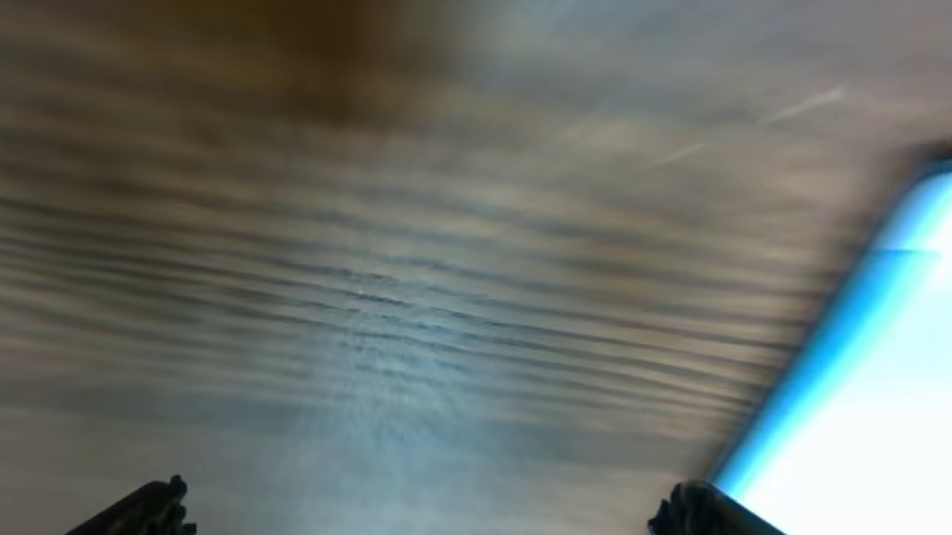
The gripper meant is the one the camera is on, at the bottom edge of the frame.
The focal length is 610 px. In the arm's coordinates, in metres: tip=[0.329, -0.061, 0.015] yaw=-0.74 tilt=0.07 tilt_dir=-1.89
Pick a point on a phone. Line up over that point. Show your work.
Phone: pixel (863, 462)
Where the gripper would land: (397, 409)
Offset right in the picture: about 0.094 m
Offset up in the picture: about -0.010 m
Picture right, in the arm's axes = (cos(yaw), sin(yaw)) = (cos(-0.74), sin(-0.74)) = (0.738, -0.674)
Picture up, in the arm's axes = (-sin(yaw), cos(yaw)) = (0.674, 0.738)
Move = offset right * picture right + offset up * picture up = 0.094 * (0.738, -0.674) + (-0.010) * (0.674, 0.738) = (0.063, -0.071) m
New position = tip + move = (0.329, -0.061) + (0.063, -0.071) = (0.392, -0.132) m
Length of the move = sqrt(0.063^2 + (-0.071)^2) = 0.095 m
Lined up already (within 0.02 m)? 0.095 >= 0.02, so no
